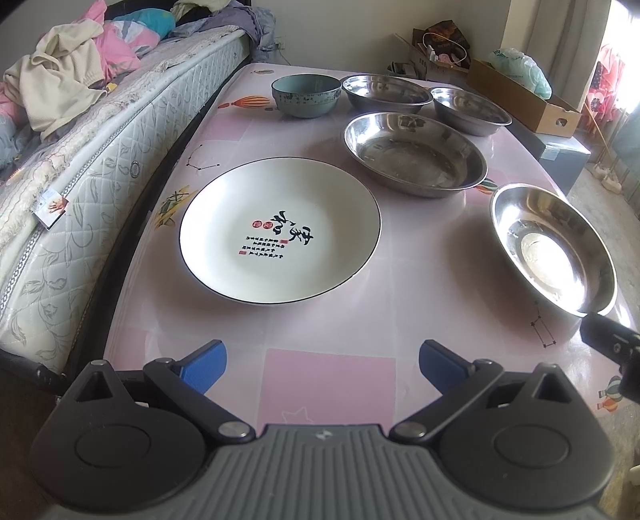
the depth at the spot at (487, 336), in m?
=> 0.236 m.
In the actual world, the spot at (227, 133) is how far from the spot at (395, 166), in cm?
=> 25.8 cm.
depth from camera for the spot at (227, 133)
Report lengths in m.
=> 0.411 m.
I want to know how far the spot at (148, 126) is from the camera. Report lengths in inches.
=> 24.6 in.
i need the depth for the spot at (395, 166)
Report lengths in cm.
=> 36.3 cm.
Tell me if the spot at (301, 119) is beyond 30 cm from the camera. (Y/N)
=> Y.
